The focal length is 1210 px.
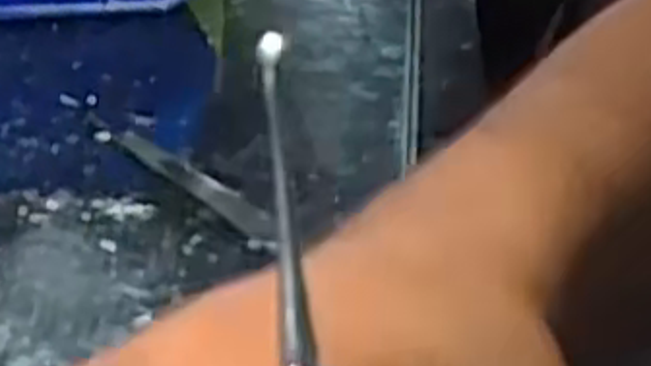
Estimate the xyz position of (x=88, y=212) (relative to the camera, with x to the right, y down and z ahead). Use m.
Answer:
(-0.081, 0.010, 0.410)

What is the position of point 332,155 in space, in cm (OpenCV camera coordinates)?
(0.2, -1.0, 45.5)

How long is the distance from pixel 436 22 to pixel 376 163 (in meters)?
0.16

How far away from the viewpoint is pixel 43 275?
375mm

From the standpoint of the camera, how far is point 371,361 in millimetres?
143

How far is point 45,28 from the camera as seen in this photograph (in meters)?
0.57

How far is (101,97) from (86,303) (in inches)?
5.88

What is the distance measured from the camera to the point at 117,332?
1.146 ft

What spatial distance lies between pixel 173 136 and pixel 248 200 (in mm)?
57

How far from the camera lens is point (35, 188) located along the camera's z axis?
42.4 centimetres

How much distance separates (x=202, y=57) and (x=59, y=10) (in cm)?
7.2

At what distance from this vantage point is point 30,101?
49.2cm

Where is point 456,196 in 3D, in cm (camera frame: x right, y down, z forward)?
(2.3, 0.2, 21.3)

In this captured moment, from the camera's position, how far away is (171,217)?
0.41 m

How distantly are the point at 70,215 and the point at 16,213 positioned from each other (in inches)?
0.75

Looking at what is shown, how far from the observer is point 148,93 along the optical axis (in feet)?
1.65

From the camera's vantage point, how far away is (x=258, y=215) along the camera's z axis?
41.1 cm

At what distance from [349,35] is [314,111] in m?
0.10
